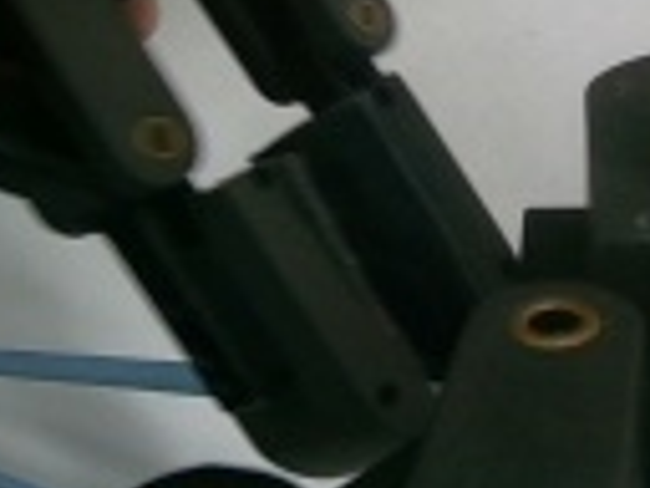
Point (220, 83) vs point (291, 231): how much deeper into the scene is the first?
Approximately 8.2 inches.

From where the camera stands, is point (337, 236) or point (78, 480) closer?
Point (337, 236).

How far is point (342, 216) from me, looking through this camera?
Approximately 5.8 inches.

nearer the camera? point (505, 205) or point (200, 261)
Point (200, 261).

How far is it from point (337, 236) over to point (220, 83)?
Approximately 8.3 inches.

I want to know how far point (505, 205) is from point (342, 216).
Approximately 6.3 inches.

